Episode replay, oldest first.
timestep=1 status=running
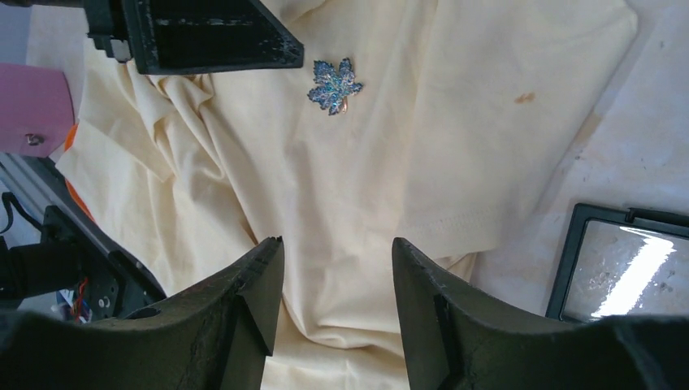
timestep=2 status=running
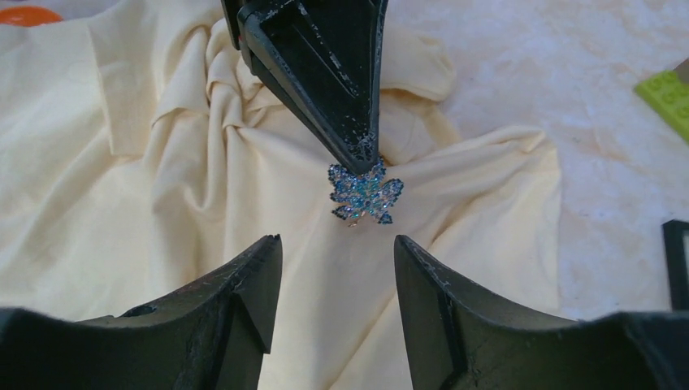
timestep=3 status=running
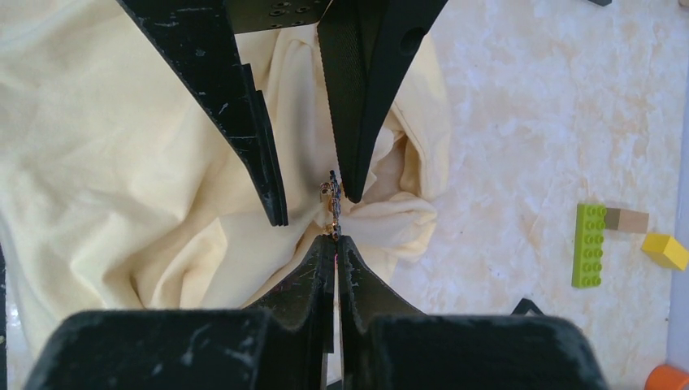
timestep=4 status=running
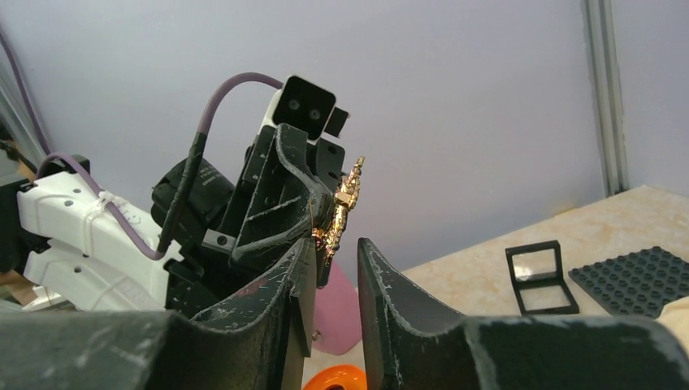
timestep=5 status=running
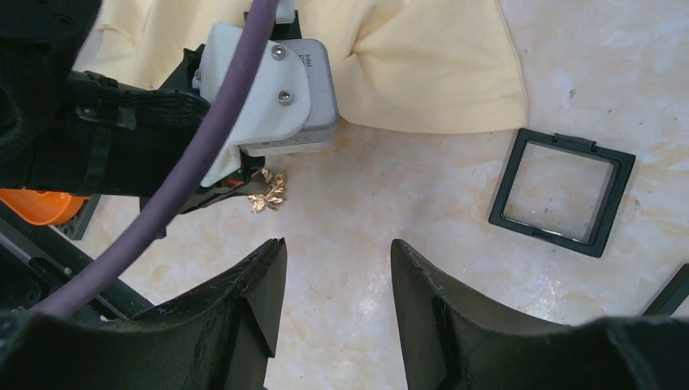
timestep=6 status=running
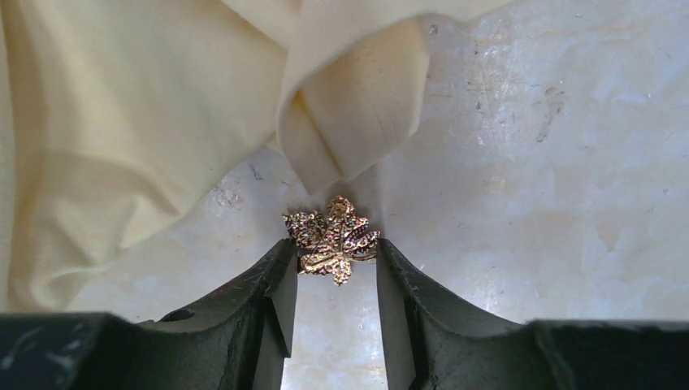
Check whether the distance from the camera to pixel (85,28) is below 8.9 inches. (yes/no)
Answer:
Yes
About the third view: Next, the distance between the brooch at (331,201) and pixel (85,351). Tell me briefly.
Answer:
4.7 inches or so.
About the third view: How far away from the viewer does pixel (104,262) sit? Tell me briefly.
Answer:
Estimated at 8.4 inches.
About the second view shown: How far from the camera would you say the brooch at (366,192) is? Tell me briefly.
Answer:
Looks like 6.8 inches.
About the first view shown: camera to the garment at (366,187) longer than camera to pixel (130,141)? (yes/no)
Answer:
No
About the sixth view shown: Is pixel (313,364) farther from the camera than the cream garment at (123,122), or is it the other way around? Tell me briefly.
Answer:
Pixel (313,364), I'd say.
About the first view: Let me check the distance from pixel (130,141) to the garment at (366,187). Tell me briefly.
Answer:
About 9.2 inches, straight-line.
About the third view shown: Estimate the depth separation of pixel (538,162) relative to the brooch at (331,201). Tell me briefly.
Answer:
About 8.9 inches further away.
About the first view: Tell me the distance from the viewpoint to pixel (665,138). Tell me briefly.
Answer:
Estimated at 6.5 inches.
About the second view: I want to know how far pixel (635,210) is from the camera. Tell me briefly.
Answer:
10.6 inches from the camera.
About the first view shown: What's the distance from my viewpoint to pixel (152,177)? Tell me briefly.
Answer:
Approximately 13.1 inches.
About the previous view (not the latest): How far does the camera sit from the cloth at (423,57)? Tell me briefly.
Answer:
Close to 10.5 inches.
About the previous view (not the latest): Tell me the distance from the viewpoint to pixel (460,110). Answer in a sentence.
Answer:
I'd say 10.1 inches.
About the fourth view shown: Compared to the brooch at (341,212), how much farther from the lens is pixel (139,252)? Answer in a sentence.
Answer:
My estimate is 7.5 inches.
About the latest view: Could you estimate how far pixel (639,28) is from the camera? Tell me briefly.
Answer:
Close to 4.3 inches.
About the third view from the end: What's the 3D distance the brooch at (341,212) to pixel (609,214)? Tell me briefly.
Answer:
26.9 inches or so.
